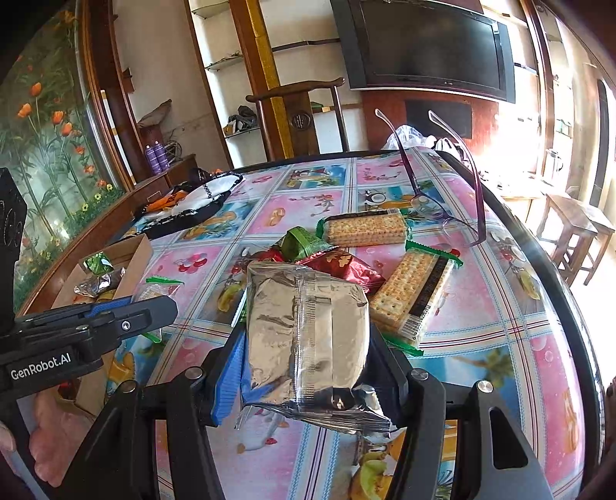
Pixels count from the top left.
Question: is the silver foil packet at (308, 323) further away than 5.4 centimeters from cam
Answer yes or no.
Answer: Yes

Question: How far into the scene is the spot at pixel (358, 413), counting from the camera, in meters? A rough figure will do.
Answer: Roughly 0.08 meters from the viewpoint.

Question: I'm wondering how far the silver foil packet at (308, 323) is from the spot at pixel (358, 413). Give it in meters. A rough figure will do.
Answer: I'd say 0.05 meters.

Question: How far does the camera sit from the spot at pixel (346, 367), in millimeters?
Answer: I'd say 91 millimeters.

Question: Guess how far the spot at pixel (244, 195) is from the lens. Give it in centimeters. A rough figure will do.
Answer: Roughly 45 centimeters from the viewpoint.

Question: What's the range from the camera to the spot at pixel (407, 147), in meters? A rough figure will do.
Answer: 1.12 meters, roughly.

